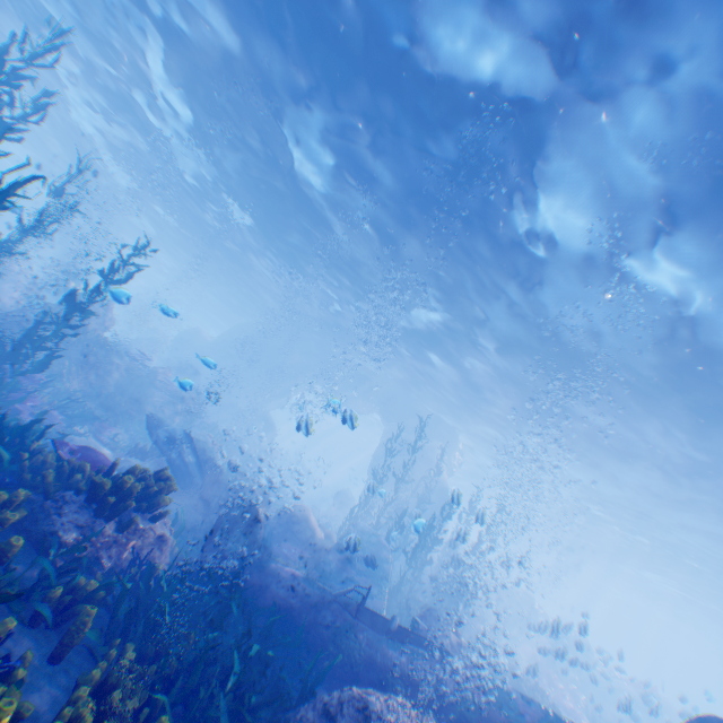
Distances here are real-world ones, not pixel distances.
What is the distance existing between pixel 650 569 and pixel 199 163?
169 ft

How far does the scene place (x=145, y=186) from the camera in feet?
82.7

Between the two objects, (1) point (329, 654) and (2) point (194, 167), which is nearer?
(1) point (329, 654)

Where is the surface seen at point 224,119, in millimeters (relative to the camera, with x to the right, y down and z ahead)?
(-5591, -9871, 14727)

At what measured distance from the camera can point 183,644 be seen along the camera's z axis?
4.45m

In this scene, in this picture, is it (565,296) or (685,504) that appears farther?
(685,504)

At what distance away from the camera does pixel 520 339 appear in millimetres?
16172

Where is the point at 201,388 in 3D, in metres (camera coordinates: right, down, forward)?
(-14.55, 2.42, 32.91)

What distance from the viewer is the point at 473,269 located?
1405 cm

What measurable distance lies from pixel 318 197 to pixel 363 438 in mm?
60059

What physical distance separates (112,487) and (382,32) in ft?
37.4

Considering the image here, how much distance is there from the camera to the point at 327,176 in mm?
14234

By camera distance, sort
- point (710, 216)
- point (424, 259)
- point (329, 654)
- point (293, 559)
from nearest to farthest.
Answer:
point (329, 654), point (710, 216), point (293, 559), point (424, 259)

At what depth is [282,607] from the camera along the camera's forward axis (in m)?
7.27

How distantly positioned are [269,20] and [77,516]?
42.5 feet

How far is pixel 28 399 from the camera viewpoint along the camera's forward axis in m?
9.86

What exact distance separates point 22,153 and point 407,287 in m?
42.6

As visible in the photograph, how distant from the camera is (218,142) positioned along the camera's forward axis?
641 inches

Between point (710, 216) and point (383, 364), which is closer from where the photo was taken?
point (710, 216)

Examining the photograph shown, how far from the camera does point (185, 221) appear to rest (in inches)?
1045

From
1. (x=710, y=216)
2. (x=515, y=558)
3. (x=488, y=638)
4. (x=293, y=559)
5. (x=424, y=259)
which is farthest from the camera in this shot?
(x=488, y=638)

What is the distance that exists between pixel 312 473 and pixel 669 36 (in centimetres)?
4823

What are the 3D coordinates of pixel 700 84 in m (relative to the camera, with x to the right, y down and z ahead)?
(6.26, -5.11, 6.66)
